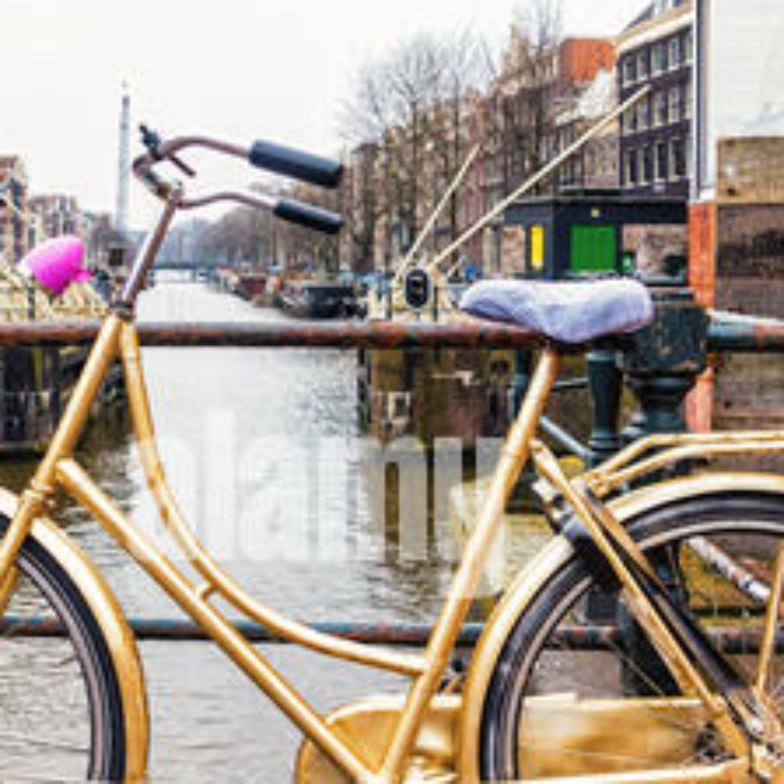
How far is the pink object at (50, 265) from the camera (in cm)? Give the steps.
Edge pixels: (23, 274), (84, 241)
Physical size ≈ 10.6 cm
Size in pixels = √((84 - 23)² + (274 - 241)²) = 69 px
Focal length ≈ 1530 px
Depth = focal length × physical size / size in pixels = 1530 × 10.6 / 69 = 235.0 cm
